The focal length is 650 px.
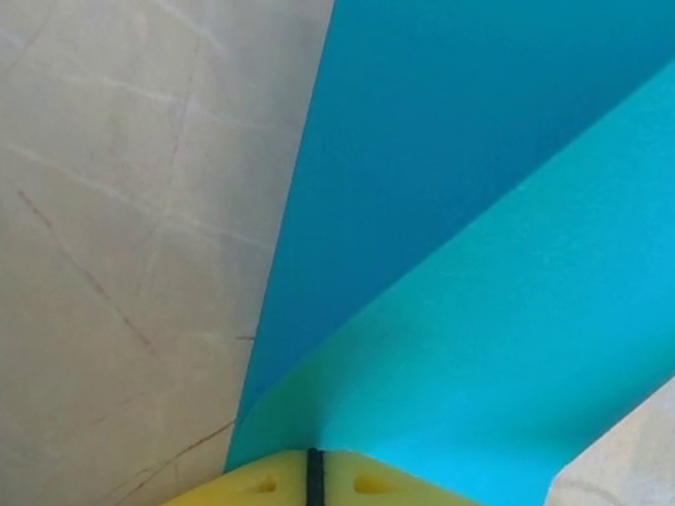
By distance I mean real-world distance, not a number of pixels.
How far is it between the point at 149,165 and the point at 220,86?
11 mm

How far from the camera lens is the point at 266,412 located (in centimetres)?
8.5

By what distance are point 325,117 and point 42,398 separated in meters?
0.044

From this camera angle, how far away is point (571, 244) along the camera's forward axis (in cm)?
10.4

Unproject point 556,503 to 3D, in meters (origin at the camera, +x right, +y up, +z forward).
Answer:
(0.055, -0.063, 0.165)

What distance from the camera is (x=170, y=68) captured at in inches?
2.47

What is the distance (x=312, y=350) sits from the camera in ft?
0.276

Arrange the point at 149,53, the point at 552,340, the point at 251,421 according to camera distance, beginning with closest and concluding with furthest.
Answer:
the point at 149,53 → the point at 251,421 → the point at 552,340

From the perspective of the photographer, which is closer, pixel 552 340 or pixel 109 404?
pixel 109 404

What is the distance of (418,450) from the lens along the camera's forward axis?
0.107m

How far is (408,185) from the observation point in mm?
84

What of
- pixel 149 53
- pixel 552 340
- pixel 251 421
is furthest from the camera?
pixel 552 340

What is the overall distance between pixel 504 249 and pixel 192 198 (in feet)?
0.160

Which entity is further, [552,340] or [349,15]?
[552,340]

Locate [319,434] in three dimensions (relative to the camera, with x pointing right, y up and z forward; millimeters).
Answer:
(-3, -25, 91)

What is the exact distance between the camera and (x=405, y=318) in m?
0.091

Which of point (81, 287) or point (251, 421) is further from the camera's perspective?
point (251, 421)

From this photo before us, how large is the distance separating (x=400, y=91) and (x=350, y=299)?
2.7 cm

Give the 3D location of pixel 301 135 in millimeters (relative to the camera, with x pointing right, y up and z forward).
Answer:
(-4, 14, 76)

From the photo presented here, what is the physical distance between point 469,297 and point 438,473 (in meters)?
0.037

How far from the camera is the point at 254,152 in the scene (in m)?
0.073

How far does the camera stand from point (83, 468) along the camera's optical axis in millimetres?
69
